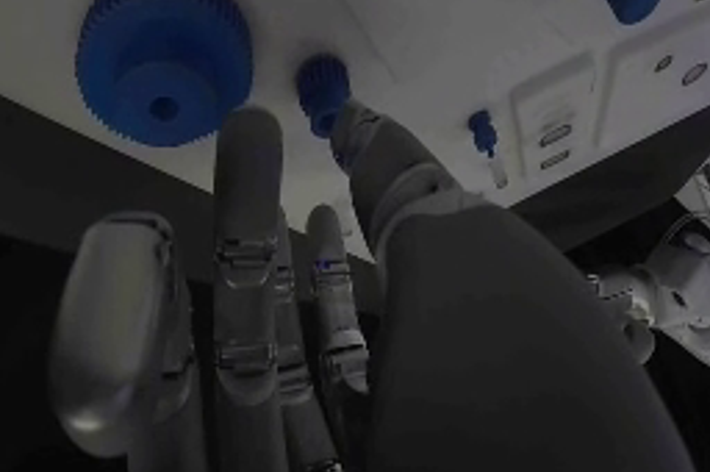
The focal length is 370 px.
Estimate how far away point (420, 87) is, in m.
0.179
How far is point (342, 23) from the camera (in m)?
0.132
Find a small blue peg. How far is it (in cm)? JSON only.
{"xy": [320, 93], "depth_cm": 14.1}
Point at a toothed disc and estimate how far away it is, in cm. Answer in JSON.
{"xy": [165, 56], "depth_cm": 9.3}
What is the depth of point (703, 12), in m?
0.172
